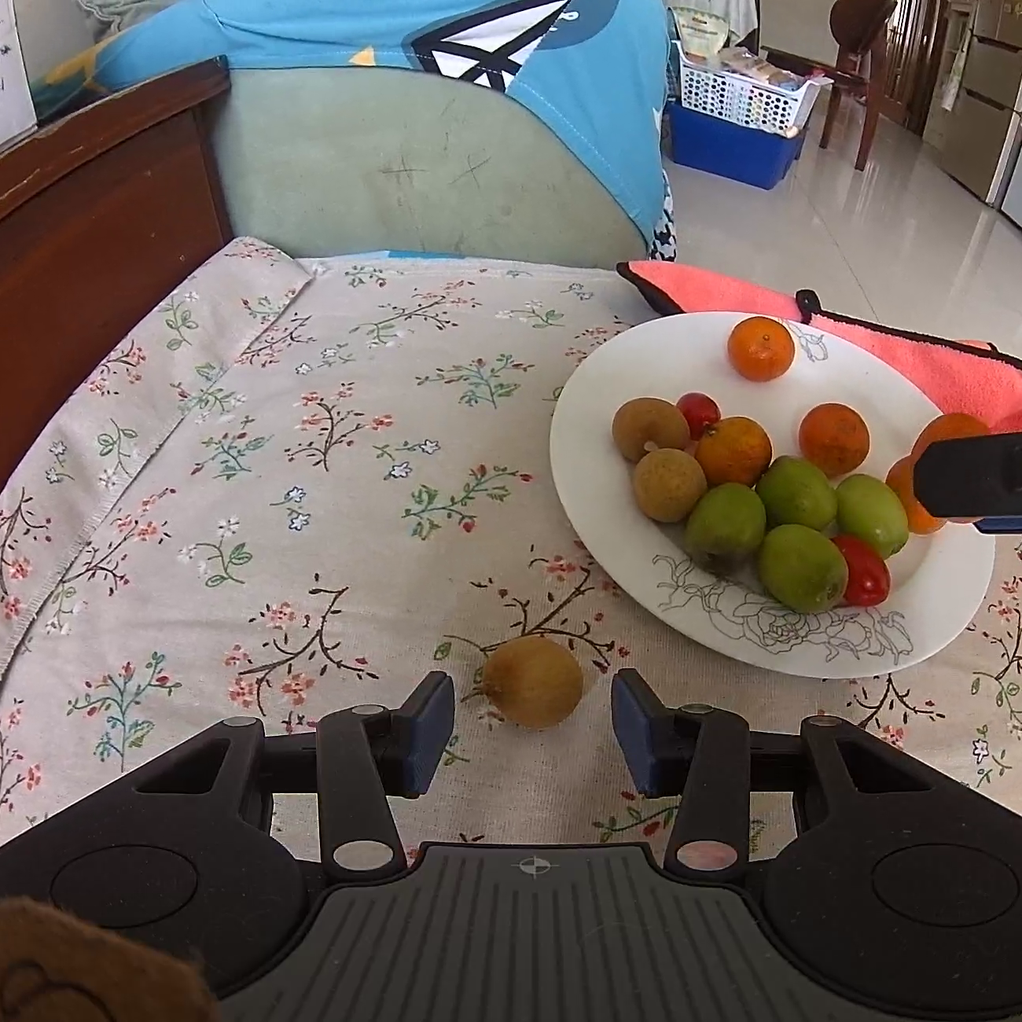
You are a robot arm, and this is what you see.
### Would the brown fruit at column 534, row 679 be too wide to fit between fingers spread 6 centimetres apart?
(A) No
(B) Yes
(A)

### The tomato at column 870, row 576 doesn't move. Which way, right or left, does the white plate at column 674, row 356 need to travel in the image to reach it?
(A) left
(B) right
(B)

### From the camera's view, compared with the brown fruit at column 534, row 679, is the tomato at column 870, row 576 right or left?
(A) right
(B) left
(A)

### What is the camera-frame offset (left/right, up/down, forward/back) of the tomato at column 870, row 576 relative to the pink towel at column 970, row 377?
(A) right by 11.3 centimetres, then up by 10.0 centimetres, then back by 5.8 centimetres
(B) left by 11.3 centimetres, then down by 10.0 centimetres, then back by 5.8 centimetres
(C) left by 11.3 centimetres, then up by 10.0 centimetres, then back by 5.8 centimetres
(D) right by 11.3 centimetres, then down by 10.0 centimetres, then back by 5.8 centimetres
(B)

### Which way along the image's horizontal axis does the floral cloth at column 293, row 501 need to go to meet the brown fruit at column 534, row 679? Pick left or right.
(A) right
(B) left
(A)

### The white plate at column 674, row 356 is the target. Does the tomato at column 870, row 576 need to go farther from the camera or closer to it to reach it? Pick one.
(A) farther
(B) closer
(A)

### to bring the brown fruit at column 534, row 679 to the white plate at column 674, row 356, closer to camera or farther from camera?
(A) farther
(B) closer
(A)

